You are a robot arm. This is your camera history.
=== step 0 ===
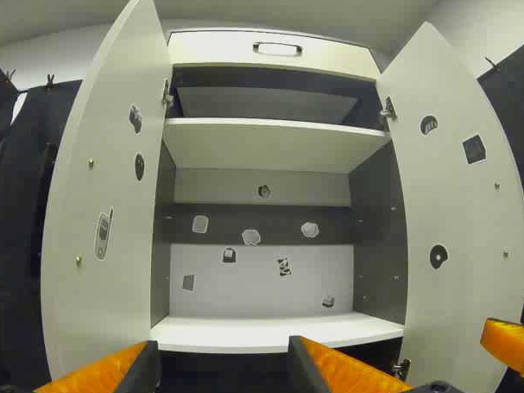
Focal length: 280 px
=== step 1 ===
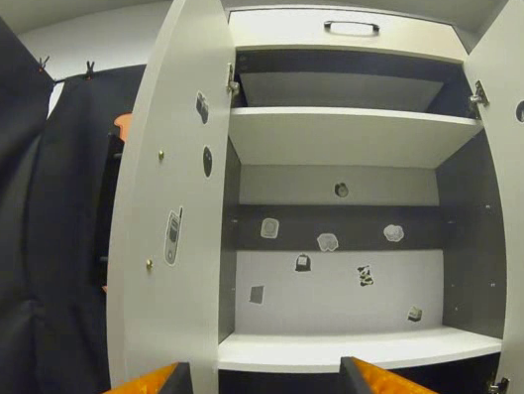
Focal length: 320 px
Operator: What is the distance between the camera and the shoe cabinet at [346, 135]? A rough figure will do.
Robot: 655mm.
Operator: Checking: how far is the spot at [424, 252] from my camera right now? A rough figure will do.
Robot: 748mm.
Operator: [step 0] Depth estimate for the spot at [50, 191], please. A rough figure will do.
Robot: 181mm.
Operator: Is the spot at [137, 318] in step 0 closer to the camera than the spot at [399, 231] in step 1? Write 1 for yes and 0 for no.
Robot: 1
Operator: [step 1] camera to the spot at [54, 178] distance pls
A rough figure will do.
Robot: 1037mm.
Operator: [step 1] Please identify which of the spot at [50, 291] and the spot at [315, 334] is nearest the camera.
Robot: The spot at [315, 334].
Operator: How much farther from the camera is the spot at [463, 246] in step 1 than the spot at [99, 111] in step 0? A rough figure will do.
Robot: 380mm.
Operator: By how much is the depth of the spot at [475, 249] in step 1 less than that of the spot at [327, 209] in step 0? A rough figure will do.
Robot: 264mm.
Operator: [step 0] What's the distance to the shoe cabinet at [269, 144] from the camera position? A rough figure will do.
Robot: 673mm.
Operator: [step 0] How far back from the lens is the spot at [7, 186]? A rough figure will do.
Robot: 781mm.
